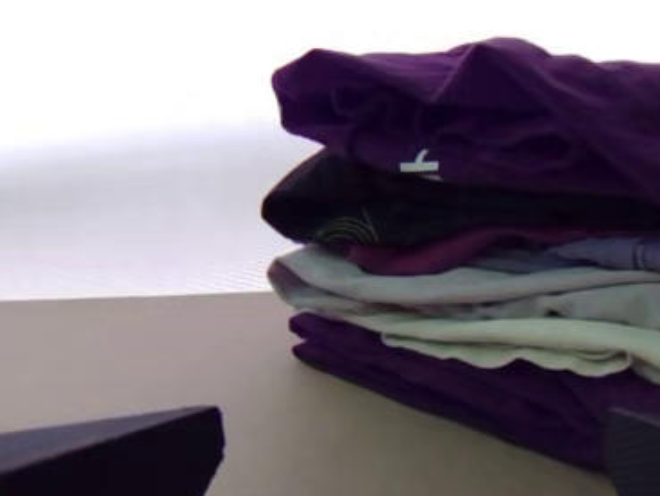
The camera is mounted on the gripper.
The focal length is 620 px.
Input: distance camera the spot at pixel <188, 337>
Output: Around 0.500 m
Input: For this image, determine the depth of the spot at pixel <74, 165>.
Output: Around 0.659 m
Input: depth check: the spot at pixel <126, 344> beyond the spot at pixel <172, 154>?
Output: No
